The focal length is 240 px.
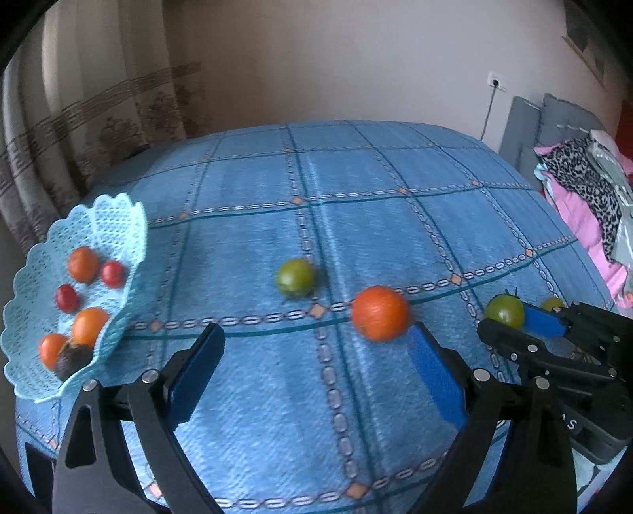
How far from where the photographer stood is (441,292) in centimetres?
18.3

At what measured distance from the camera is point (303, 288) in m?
0.170

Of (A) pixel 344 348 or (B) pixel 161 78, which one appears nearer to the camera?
(A) pixel 344 348

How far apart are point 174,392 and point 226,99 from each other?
113.7cm

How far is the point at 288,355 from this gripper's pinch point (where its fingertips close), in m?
0.040

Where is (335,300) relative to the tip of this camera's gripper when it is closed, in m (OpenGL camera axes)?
(0.016, 0.005, -0.050)

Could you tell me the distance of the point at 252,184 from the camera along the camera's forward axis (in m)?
0.275

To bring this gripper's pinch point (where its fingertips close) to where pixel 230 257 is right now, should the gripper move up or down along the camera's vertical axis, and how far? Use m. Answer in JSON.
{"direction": "up", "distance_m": 0.037}

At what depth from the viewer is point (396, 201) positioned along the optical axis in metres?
0.259

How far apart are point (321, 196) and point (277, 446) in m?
0.235

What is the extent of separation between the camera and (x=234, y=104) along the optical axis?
2.880ft

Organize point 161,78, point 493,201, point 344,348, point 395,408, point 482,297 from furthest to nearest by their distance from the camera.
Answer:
point 161,78 → point 493,201 → point 482,297 → point 344,348 → point 395,408

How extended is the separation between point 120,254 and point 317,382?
0.221 meters

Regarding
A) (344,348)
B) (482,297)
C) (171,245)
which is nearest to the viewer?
(344,348)

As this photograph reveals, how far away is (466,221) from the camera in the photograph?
0.239 m

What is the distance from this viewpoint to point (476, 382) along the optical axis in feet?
0.205

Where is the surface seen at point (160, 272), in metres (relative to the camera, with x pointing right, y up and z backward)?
(-0.140, -0.011, -0.189)

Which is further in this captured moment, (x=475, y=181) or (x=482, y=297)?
(x=475, y=181)

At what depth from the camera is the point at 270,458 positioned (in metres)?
0.106

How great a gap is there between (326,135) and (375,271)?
296 millimetres

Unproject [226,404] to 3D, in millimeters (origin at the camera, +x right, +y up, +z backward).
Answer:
(-56, -90, -127)

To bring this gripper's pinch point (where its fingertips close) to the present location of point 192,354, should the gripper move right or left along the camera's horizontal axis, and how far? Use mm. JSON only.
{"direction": "left", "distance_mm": 47}

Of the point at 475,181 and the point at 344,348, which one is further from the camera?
the point at 475,181

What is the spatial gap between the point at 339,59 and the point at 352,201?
95.6cm

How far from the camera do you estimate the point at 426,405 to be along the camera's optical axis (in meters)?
0.127

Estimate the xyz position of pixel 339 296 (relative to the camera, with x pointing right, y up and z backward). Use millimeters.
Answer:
(18, -27, -183)

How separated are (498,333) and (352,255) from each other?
0.439 ft
